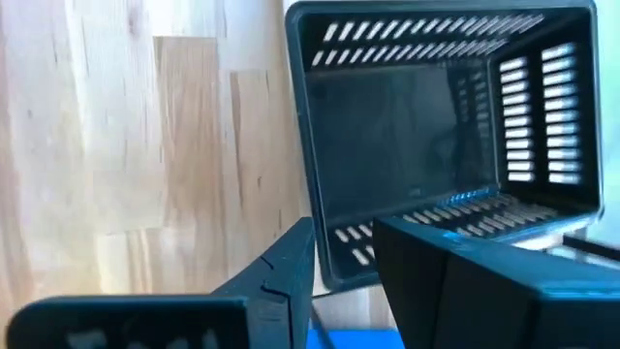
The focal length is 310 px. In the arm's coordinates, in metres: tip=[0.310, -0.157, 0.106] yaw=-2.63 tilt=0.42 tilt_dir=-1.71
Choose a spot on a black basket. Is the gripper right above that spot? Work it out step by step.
Black basket: at (441, 126)
Where the gripper would land: (286, 197)
Offset right in the picture ≈ 0.125 m
Offset up in the picture ≈ 0.054 m
Picture right, in the arm's axes = (cos(yaw), sin(yaw)) = (cos(-2.63), sin(-2.63)) = (-0.872, -0.490)
Picture up, in the arm's axes = (-sin(yaw), cos(yaw)) = (0.490, -0.872)
Move = offset right × picture right + offset up × picture up = 0.125 × (-0.872, -0.490) + 0.054 × (0.490, -0.872) = (-0.083, -0.108) m
New position = tip + move = (0.310, -0.157) + (-0.083, -0.108) = (0.227, -0.265) m
Length of the move = √((-0.083)² + (-0.108)²) = 0.136 m
Lined up (within 0.02 m)? 0.136 ≥ 0.02, so no
